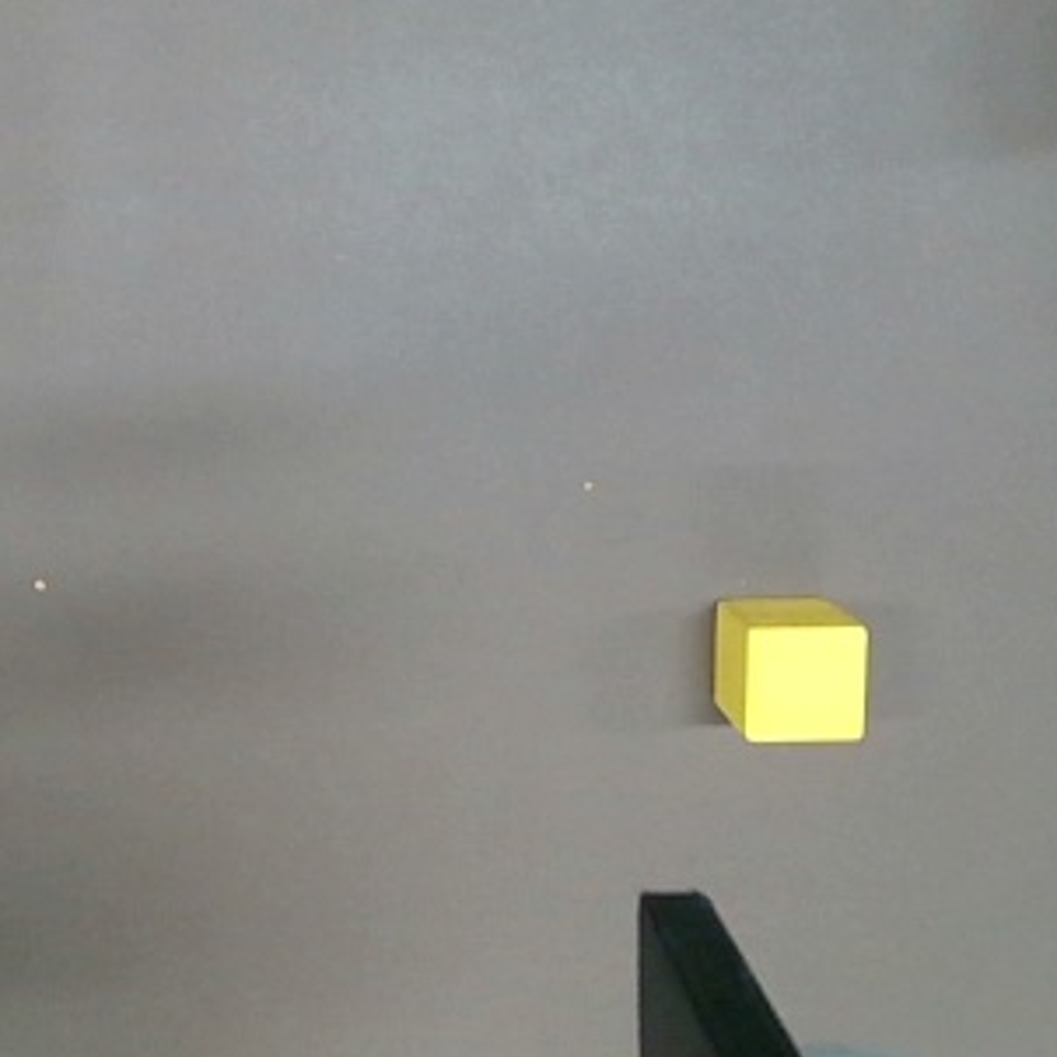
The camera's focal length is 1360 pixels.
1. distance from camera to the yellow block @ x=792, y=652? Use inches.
Roughly 22.0 inches.
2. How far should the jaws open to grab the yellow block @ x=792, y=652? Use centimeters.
Roughly 6.1 centimeters.
